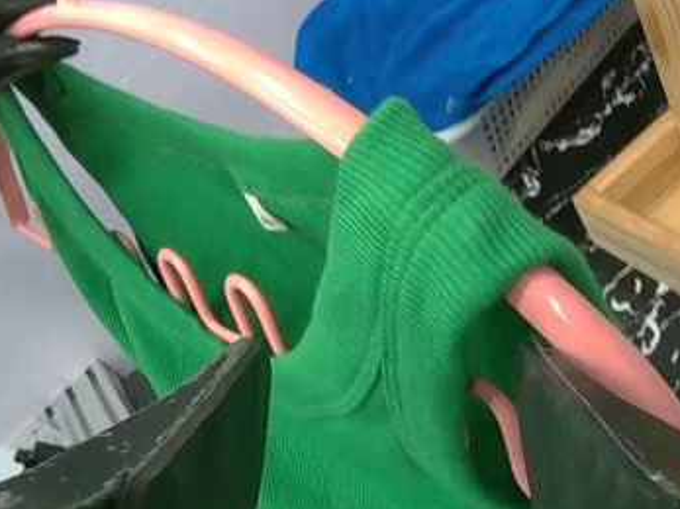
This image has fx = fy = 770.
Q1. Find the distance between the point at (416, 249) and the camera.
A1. 15.4 cm

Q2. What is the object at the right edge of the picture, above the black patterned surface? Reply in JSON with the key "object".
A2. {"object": "wooden box"}

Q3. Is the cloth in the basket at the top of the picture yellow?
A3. No, it's blue.

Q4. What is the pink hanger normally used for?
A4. Hanging up clothes

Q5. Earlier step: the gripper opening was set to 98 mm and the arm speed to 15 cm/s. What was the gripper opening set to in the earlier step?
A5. The gripper opening was set to 98 mm.

